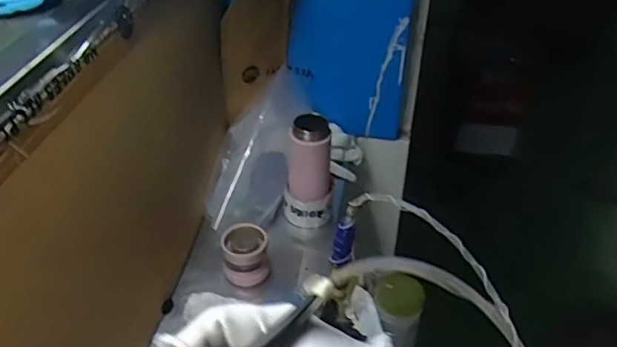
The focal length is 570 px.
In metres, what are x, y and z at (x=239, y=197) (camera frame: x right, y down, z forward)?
(-0.117, 0.041, 0.951)

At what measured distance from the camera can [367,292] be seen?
883mm

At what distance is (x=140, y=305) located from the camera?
0.86 meters

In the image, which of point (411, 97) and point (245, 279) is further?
point (411, 97)

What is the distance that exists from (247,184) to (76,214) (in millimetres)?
271

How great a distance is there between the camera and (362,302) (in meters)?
0.88

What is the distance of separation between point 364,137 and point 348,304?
0.38 m

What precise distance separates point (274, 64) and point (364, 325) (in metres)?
0.48

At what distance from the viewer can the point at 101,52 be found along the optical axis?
0.56 meters

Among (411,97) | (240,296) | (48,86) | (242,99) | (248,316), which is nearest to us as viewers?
(248,316)

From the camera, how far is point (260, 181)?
0.96m

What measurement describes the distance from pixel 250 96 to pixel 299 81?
0.320ft

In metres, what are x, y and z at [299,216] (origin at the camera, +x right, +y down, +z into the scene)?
(-0.015, 0.071, 0.936)

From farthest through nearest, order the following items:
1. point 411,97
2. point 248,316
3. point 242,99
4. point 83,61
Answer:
point 411,97, point 242,99, point 83,61, point 248,316

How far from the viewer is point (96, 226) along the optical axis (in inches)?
32.55

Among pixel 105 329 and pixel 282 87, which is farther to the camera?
pixel 282 87

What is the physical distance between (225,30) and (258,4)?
0.07m

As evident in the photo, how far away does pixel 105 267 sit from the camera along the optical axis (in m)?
0.84

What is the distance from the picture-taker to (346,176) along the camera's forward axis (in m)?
1.05

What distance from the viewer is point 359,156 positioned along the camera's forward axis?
1.12 meters

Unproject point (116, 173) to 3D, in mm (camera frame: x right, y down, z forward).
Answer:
(-276, -1, 811)

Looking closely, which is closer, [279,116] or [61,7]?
[61,7]

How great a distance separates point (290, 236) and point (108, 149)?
338 millimetres
